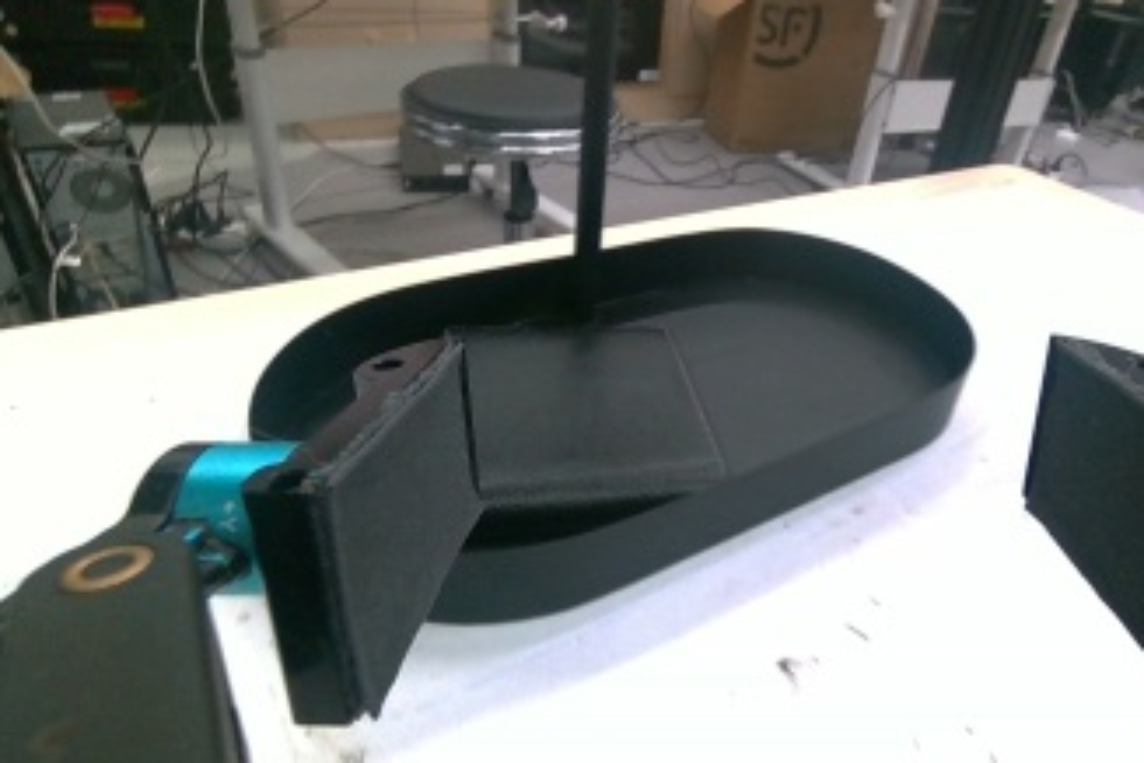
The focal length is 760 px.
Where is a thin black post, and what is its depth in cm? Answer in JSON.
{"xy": [967, 145], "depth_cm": 139.0}
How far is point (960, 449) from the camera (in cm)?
31.4
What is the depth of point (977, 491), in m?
0.294
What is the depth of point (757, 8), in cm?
232.8
